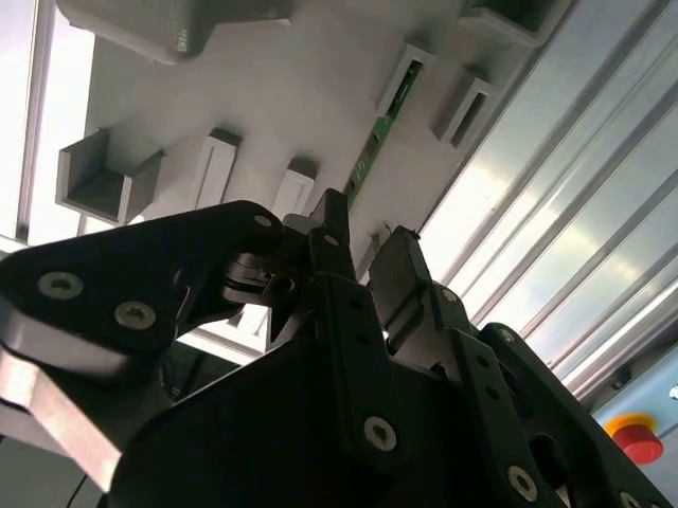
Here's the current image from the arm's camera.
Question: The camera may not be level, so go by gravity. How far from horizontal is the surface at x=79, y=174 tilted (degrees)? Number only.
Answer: 87

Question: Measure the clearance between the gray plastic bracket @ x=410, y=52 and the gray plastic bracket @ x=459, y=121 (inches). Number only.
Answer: 0.9

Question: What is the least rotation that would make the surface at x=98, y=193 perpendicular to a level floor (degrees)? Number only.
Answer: 8

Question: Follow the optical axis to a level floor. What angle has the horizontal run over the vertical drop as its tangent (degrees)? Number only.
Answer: 31

